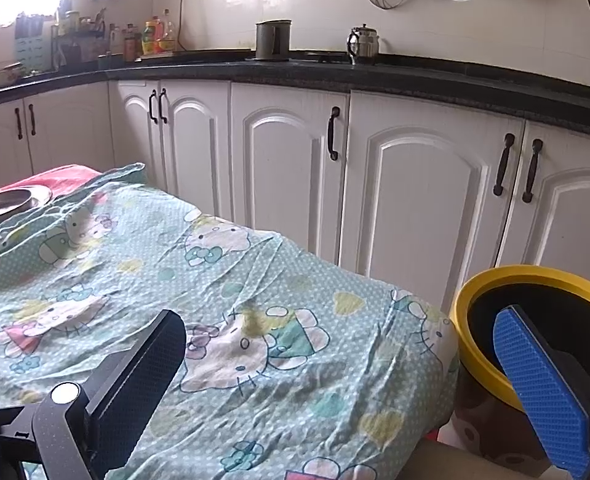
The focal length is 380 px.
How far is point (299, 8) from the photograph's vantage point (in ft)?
4.500

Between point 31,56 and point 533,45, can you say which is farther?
point 31,56

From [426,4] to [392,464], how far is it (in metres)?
1.349

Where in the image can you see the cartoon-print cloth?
[151,313]

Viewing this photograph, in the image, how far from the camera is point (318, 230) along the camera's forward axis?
3.316 ft

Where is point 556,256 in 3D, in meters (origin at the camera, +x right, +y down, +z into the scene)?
(0.527, 0.042, 0.638)

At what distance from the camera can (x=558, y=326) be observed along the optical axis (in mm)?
456

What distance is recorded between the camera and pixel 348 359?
0.279 meters

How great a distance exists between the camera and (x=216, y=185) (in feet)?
3.980

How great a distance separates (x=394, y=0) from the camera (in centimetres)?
112.0

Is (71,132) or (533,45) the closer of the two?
(533,45)

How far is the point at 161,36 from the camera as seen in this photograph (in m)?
1.677

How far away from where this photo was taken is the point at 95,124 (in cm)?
147.0

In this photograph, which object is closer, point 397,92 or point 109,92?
point 397,92

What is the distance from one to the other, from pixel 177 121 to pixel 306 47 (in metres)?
0.628

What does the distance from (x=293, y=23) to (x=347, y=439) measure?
5.216ft

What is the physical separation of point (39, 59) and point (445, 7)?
1943 millimetres

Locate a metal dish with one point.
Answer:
[0, 206]

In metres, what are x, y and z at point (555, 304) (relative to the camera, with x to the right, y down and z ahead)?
(0.376, 0.102, 0.454)
